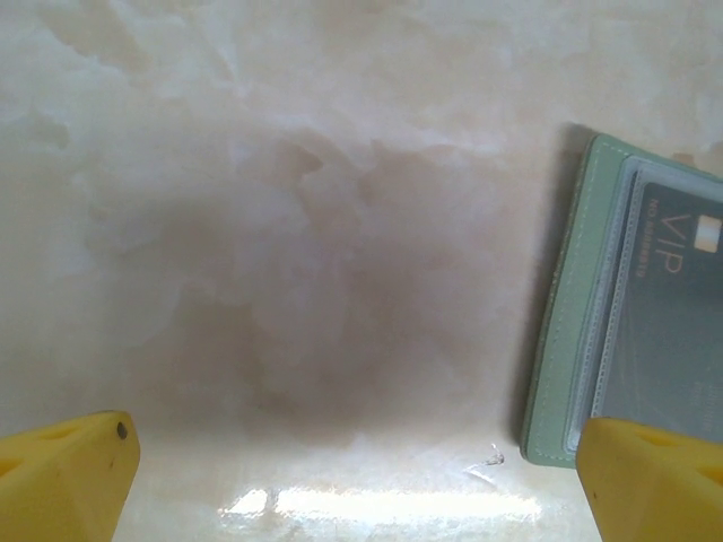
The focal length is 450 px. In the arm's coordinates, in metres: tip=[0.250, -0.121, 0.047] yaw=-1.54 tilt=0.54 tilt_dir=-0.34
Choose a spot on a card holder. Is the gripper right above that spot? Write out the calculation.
Card holder: pixel (576, 338)
Going straight down, the gripper lands at: (330, 396)
Offset right in the picture ≈ 0.075 m
Offset up in the picture ≈ 0.017 m
Picture right, in the arm's axes = (cos(yaw), sin(yaw)) = (cos(-1.54), sin(-1.54)) = (0.031, -1.000)
Picture up, in the arm's axes = (-sin(yaw), cos(yaw)) = (1.000, 0.031)
Move = offset right × picture right + offset up × picture up = 0.075 × (0.031, -1.000) + 0.017 × (1.000, 0.031) = (0.019, -0.074) m
Target = tip + move = (0.250, -0.121) + (0.019, -0.074) = (0.269, -0.195) m
Distance to move = √(0.019² + (-0.074)²) = 0.076 m
Lined up (within 0.02 m)? 0.076 ≥ 0.02, so no
